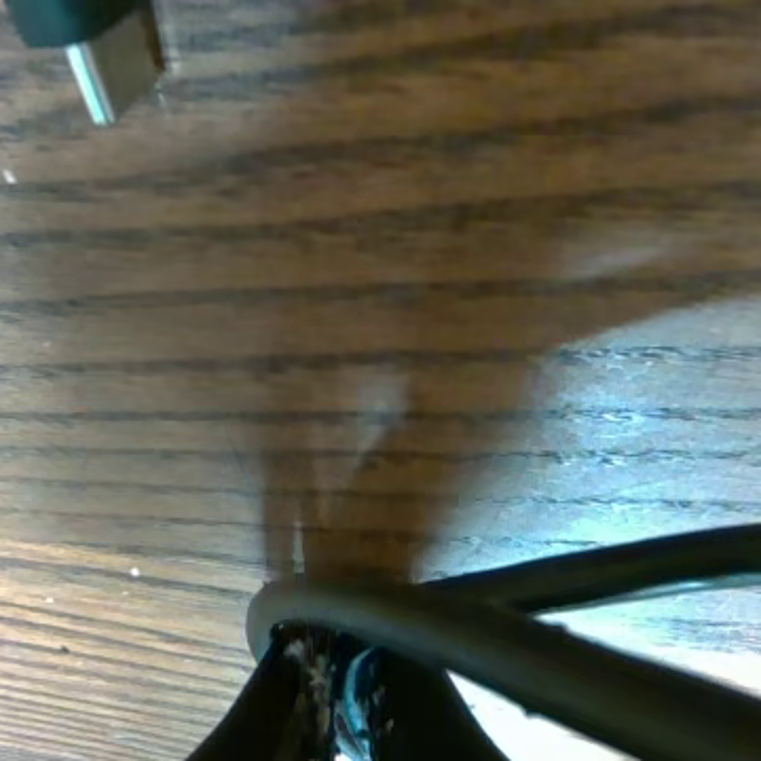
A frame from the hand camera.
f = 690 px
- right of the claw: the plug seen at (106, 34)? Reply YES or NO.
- NO
